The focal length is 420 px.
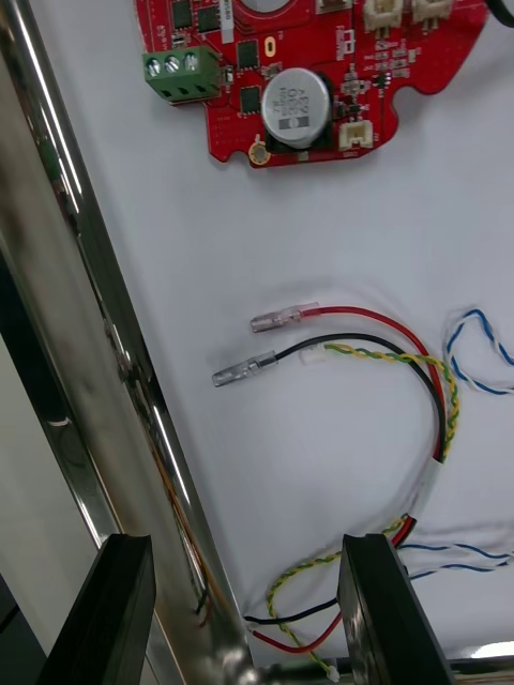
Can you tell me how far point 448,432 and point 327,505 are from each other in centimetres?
5.2

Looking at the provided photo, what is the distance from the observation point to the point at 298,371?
0.144 metres

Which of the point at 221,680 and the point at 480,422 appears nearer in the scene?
the point at 480,422

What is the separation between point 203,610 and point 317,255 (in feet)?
0.479

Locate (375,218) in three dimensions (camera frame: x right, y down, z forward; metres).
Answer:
(0.038, -0.037, 0.126)

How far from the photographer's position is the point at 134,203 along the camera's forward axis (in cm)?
13.2

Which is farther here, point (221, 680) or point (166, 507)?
point (221, 680)

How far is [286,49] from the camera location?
0.354 ft

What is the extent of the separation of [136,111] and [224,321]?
0.068 metres

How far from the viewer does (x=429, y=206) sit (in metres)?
0.124

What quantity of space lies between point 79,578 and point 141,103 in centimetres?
19.5

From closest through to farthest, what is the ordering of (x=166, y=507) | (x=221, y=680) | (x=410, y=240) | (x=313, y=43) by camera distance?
(x=313, y=43) → (x=410, y=240) → (x=166, y=507) → (x=221, y=680)

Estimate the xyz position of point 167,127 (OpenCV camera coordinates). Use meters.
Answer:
(-0.024, -0.063, 0.124)

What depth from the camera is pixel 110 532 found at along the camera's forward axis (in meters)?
0.138

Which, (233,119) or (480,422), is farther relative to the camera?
(480,422)

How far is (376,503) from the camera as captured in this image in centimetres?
15.9

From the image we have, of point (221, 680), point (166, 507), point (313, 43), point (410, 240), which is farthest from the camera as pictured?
point (221, 680)

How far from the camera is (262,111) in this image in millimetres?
99

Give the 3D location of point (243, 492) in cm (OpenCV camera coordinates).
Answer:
(-0.2, 5.8, 16.3)

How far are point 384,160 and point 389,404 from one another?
7.8 cm

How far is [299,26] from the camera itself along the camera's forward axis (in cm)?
10.6

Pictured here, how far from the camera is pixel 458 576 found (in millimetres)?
167
